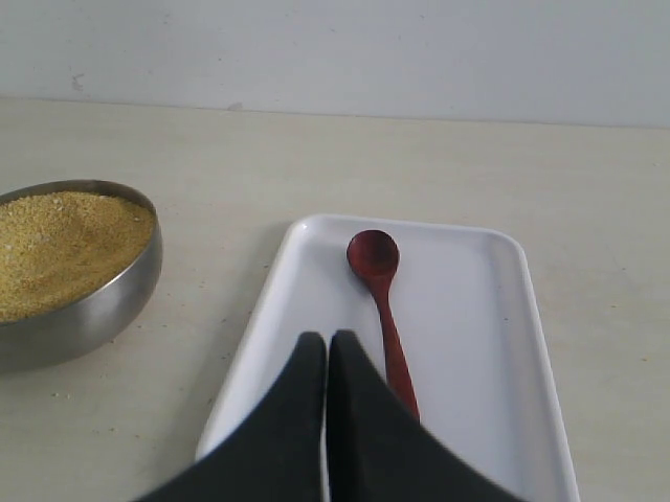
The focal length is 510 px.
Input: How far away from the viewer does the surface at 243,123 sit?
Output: Approximately 0.650 m.
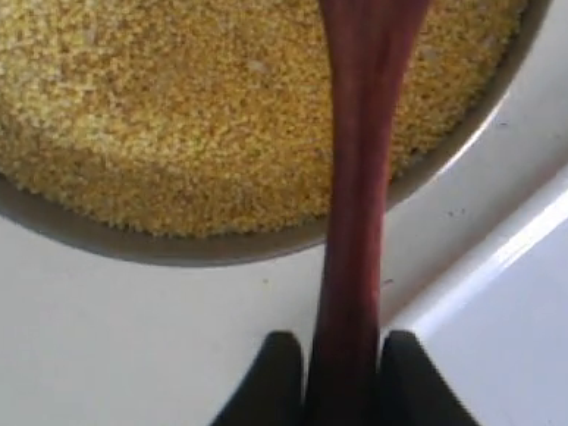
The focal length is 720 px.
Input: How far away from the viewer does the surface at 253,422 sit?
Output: Approximately 0.090 m.
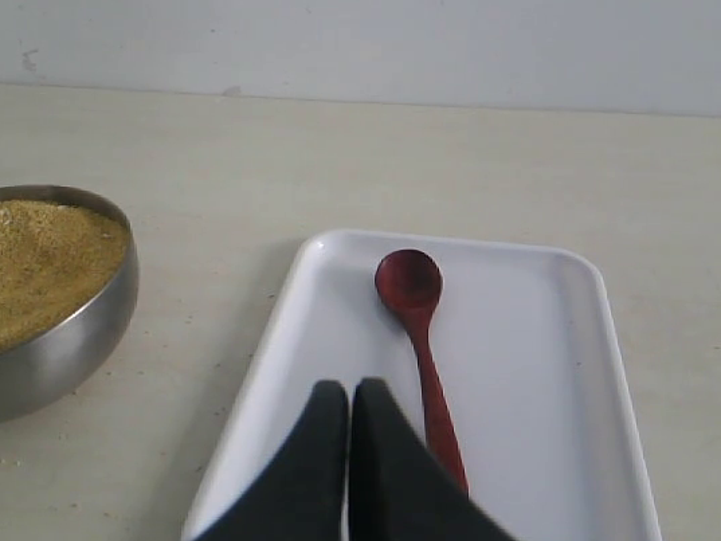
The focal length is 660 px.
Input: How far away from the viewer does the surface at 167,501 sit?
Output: Approximately 0.308 m.
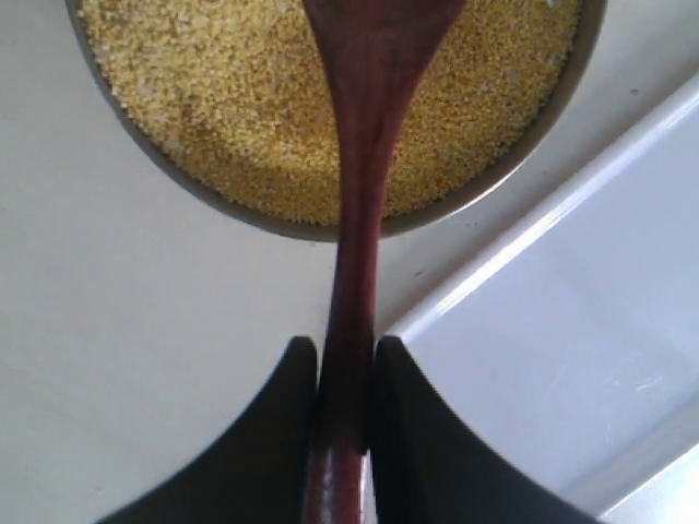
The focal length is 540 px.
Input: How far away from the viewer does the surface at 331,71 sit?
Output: Approximately 0.104 m.
